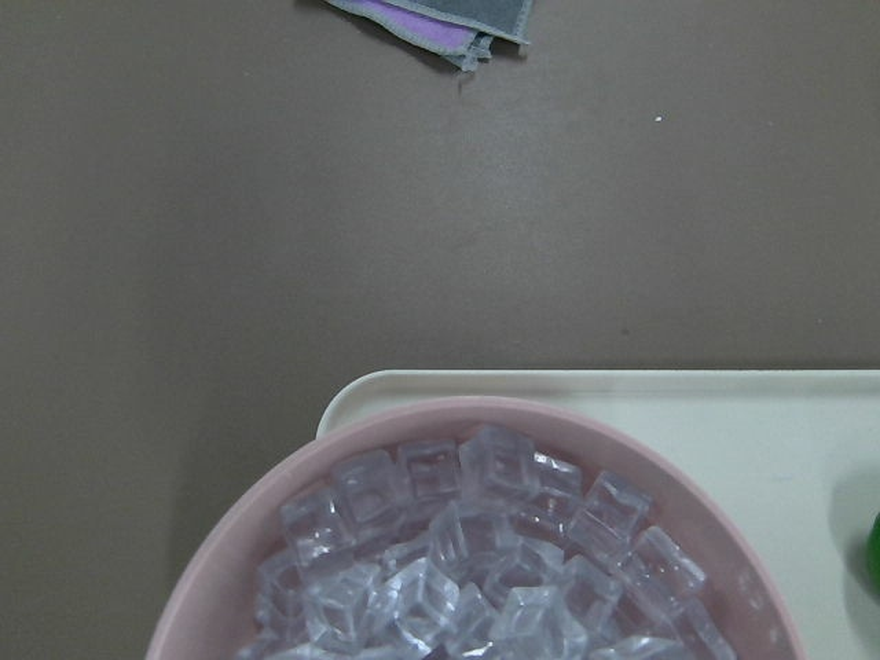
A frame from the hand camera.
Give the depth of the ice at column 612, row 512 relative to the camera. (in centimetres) 22.6 cm
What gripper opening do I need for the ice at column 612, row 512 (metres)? 0.020 m
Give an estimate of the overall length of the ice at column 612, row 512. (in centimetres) 3.0 cm
